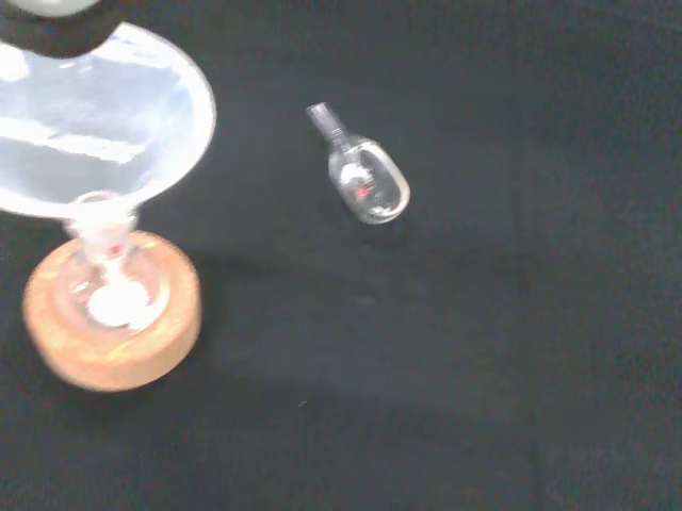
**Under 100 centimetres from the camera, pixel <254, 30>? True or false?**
true

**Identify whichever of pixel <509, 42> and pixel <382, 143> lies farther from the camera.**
As for pixel <509, 42> and pixel <382, 143>, the farther away is pixel <509, 42>.

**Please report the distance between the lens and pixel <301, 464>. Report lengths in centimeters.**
The camera sees pixel <301, 464> at a depth of 32.3 centimetres.

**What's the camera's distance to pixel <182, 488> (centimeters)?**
The depth of pixel <182, 488> is 30.8 centimetres.

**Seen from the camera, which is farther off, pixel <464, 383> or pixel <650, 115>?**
Between pixel <464, 383> and pixel <650, 115>, the object deeper in the scene is pixel <650, 115>.

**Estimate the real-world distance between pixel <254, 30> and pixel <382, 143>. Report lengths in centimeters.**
The distance of pixel <254, 30> from pixel <382, 143> is about 13.9 centimetres.

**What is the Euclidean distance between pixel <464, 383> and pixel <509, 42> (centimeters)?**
Pixel <464, 383> and pixel <509, 42> sit about 32.0 centimetres from each other.

